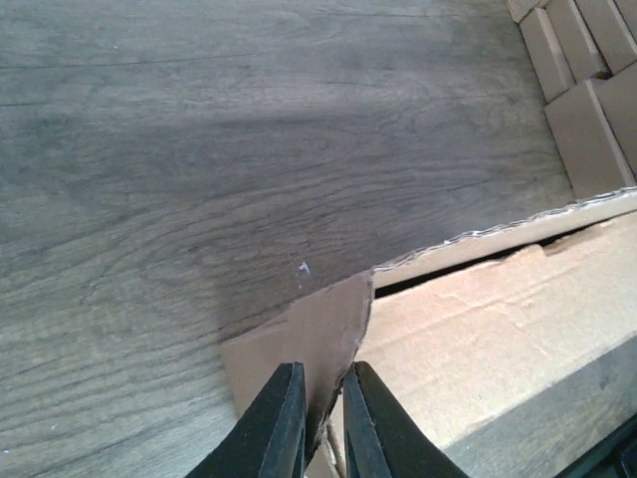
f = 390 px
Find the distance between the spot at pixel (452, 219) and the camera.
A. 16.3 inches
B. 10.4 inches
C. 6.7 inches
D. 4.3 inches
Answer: A. 16.3 inches
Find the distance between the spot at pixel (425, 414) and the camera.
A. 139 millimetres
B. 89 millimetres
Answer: A. 139 millimetres
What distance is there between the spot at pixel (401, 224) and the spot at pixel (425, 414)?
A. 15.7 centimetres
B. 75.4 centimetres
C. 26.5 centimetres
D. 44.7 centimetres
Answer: C. 26.5 centimetres
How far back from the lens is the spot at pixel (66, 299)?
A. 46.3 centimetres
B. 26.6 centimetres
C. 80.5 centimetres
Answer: B. 26.6 centimetres
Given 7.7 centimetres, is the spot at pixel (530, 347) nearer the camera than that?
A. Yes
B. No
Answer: B. No
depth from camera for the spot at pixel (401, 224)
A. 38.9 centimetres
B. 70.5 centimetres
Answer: A. 38.9 centimetres
